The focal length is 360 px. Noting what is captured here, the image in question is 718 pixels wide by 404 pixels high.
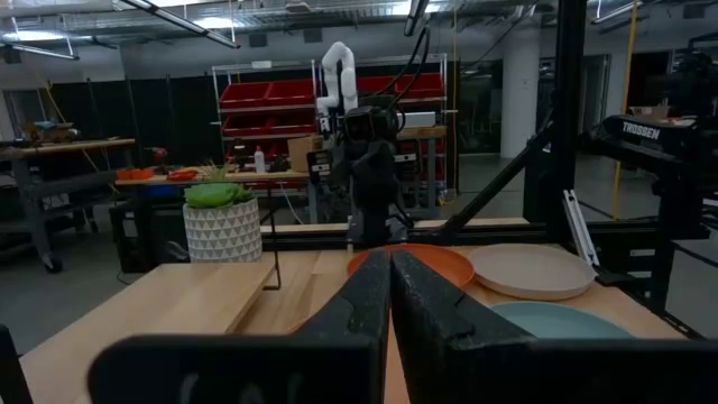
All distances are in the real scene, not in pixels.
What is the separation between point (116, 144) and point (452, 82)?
13.391 ft

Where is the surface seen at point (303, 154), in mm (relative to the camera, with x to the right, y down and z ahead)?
(-479, -422, 2981)

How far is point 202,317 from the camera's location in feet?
1.430

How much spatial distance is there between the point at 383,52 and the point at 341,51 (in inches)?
90.59

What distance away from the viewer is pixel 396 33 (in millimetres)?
4906

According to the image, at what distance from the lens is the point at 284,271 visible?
0.672 metres

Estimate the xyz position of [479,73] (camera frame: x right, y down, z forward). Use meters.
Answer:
(1.594, -1.791, 4.898)

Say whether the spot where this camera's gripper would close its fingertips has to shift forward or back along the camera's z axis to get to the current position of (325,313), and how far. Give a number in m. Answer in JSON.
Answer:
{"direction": "back", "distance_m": 0.042}

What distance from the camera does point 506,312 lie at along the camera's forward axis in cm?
47.2

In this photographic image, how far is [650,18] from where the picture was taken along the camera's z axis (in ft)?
14.628

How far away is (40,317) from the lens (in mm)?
2401

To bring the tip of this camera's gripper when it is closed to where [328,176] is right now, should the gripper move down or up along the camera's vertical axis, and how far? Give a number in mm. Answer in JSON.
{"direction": "up", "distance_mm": 65}

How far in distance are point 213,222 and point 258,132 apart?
370.0cm

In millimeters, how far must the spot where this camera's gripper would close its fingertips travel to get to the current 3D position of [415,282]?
28

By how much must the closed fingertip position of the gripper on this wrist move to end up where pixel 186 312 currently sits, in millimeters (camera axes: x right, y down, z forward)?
(-228, 114, 339)

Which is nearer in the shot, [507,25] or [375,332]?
[375,332]

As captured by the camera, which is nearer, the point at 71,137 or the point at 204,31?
the point at 71,137

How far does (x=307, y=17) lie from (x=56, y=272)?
13.214 ft

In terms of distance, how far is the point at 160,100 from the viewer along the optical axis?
448.3 centimetres

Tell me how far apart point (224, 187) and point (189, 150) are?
169.74 inches

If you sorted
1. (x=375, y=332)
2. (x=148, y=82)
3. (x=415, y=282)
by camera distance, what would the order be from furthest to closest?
(x=148, y=82)
(x=415, y=282)
(x=375, y=332)

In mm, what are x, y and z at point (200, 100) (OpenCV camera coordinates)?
(-2006, -1307, 4483)

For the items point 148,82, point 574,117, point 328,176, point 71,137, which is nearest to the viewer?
point 328,176

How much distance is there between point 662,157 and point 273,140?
3679mm

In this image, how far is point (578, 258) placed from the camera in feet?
2.154

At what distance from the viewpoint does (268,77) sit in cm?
482.2

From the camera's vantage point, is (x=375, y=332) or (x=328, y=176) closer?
(x=375, y=332)
